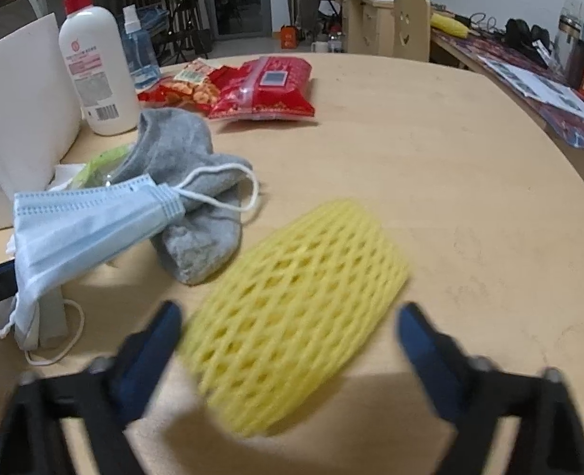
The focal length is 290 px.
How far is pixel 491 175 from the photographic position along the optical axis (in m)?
0.20

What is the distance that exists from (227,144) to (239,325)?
171 mm

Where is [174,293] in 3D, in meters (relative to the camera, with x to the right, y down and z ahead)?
(-0.063, 0.031, 0.146)

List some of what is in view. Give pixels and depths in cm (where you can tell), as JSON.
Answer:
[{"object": "mask", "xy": [70, 229], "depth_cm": 9.5}, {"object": "blue spray bottle", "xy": [139, 53], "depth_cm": 30.3}, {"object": "yellow foam net sleeve", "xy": [293, 309]}]

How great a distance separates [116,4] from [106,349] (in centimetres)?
413.9

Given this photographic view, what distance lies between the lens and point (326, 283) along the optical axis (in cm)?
11.1

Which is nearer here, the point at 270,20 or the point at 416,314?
the point at 416,314

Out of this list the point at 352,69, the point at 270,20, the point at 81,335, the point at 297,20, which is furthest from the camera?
the point at 270,20

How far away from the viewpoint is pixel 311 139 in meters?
0.23

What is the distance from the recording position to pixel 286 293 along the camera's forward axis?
10.6cm

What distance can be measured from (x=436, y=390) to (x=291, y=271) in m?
0.07

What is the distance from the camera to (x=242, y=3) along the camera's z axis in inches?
102.50

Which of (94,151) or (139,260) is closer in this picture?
(139,260)

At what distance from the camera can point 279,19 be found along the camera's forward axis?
2696 millimetres

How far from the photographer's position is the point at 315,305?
0.11m

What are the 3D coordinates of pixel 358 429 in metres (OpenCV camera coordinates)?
(0.029, 0.082, 0.103)

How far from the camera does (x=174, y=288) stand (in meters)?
0.15

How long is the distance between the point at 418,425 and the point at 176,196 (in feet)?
0.52
